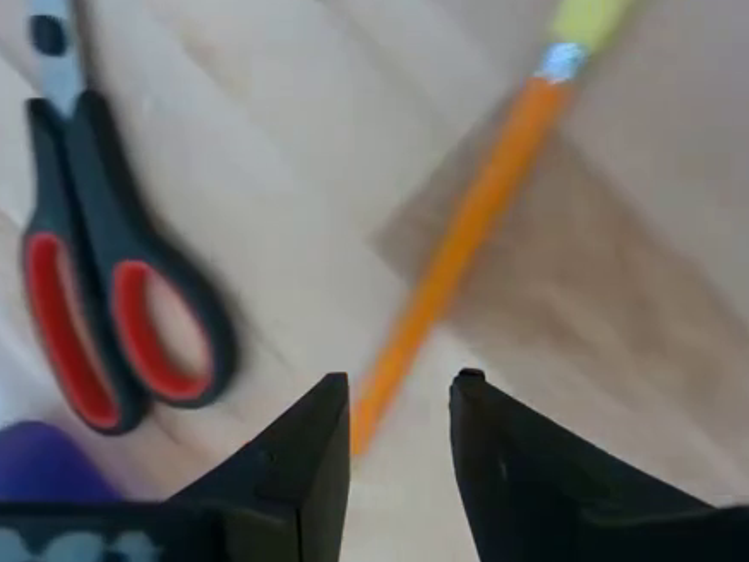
Question: Which side of the scissors @ x=91, y=228, right or left from the camera's view, can a gripper come in from sideways with no risk of bumping the orange pencil @ x=491, y=191?
[A] left [B] right
Answer: [A] left

Question: Would shifting the orange pencil @ x=491, y=191 a little to the right in the picture bring it closer to the scissors @ x=91, y=228 there?
[A] yes [B] no
Answer: [B] no

